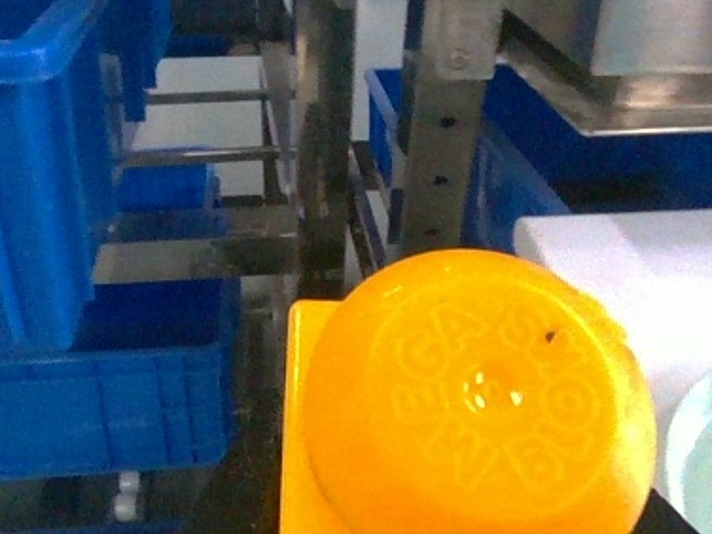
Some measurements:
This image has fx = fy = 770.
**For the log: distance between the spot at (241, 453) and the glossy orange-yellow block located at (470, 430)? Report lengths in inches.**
1.1

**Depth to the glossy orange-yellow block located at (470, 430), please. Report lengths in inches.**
2.5

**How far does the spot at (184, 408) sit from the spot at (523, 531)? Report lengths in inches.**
31.4

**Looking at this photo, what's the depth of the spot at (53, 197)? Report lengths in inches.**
14.7

